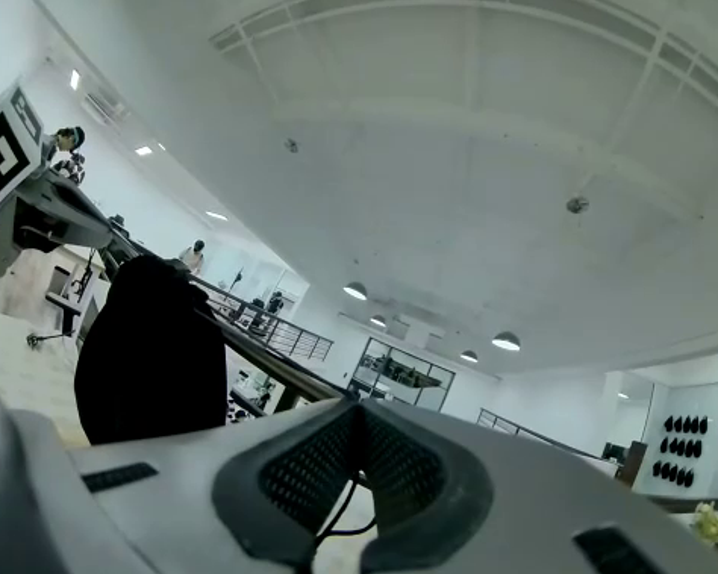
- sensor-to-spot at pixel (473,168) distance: 7.4 feet
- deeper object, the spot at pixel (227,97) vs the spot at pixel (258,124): the spot at pixel (258,124)
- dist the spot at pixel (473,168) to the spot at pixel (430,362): 19.4 feet
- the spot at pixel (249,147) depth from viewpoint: 8.7 feet
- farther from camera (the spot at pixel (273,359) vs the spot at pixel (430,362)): the spot at pixel (430,362)
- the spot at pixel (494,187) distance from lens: 7.6 feet
